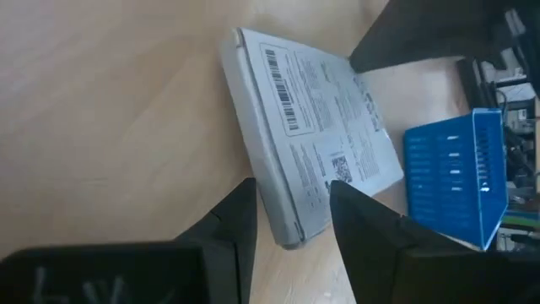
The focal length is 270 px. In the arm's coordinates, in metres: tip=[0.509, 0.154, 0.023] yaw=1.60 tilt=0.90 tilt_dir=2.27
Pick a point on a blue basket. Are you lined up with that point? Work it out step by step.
Blue basket: at (454, 148)
Going straight down, the gripper lands at: (297, 196)
Offset right in the image ≈ 0.167 m
Offset up in the image ≈ 0.036 m
Image right, in the arm's axes = (cos(yaw), sin(yaw)) = (cos(1.60), sin(1.60)) = (-0.029, 1.000)
Image up, in the arm's axes = (-sin(yaw), cos(yaw)) = (-1.000, -0.029)
Move = offset right · image right + offset up · image up = 0.167 · (-0.029, 1.000) + 0.036 · (-1.000, -0.029) = (-0.041, 0.166) m
New position = tip + move = (0.509, 0.154) + (-0.041, 0.166) = (0.468, 0.320) m
Distance to move = √((-0.041)² + 0.166²) = 0.171 m
Lined up (within 0.02 m)? 0.171 ≥ 0.02, so no
